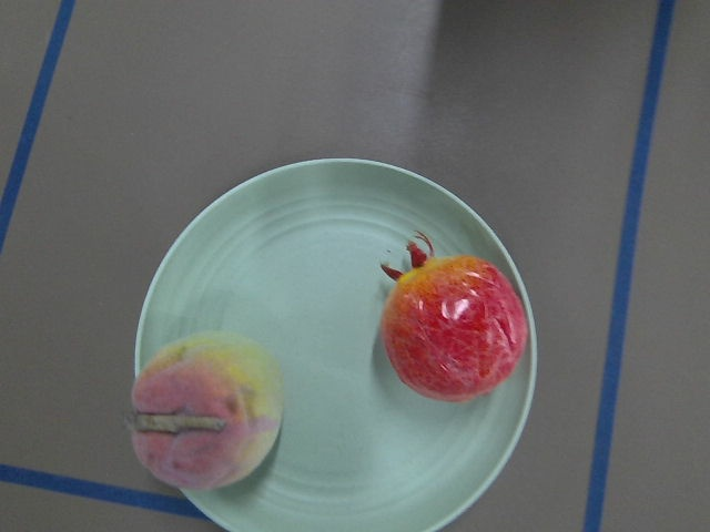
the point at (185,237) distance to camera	30.3 centimetres
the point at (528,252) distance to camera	32.4 centimetres
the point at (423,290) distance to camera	25.6 centimetres
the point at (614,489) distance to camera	30.7 centimetres
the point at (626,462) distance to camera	30.8 centimetres
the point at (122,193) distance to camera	33.5 centimetres
